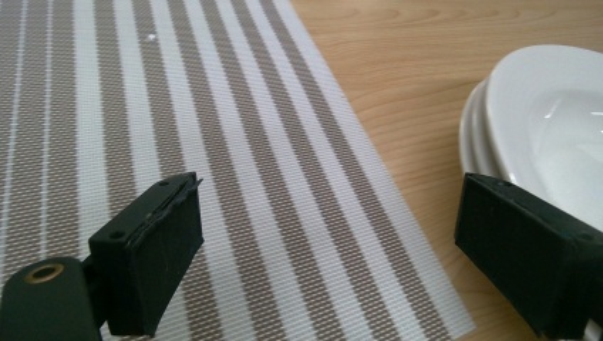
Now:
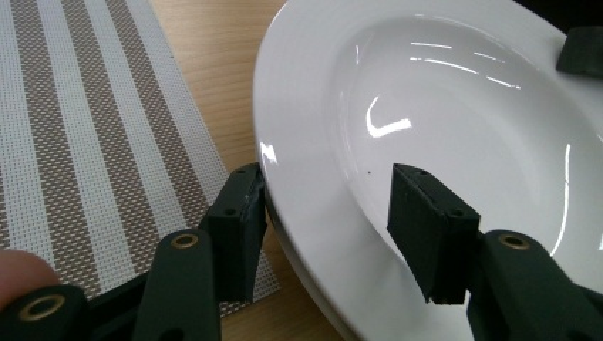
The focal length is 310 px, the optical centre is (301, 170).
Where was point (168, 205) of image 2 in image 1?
[370, 242]
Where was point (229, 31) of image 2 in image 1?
[381, 68]
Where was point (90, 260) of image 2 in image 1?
[323, 290]
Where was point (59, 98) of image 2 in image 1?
[269, 141]
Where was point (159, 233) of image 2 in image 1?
[369, 268]
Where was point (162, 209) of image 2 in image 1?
[366, 245]
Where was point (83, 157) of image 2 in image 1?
[297, 195]
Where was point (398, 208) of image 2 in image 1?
on the gripper
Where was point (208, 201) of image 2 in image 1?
[400, 238]
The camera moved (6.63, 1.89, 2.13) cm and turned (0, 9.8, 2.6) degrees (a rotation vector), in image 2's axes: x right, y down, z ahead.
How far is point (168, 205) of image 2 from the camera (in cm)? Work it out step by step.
In image 1: (370, 242)
Lens distortion: small
With the camera's turn undone = (370, 242) rotated by (0, -9.8, -2.6) degrees = (319, 238)
Parallax in x = 319 − 168 = 151 px
Pixels from centre = 319 − 301 = 18 px
Depth = (focal length × move right − pixels from centre × move ahead) / parallax = (310 × 6.63 − 18 × 2.13) / 151 = (2055.3 − 38.34) / 151 = 2016.96 / 151 = 13.4 cm
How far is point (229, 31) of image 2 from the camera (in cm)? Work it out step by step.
In image 1: (381, 68)
Lens distortion: small
With the camera's turn undone = (381, 68) rotated by (0, -9.8, -2.6) degrees = (322, 69)
Parallax in x = 322 − 229 = 93 px
Pixels from centre = 322 − 301 = 21 px
Depth = (focal length × move right − pixels from centre × move ahead) / parallax = (310 × 6.63 − 21 × 2.13) / 93 = (2055.3 − 44.73) / 93 = 2010.57 / 93 = 21.6 cm
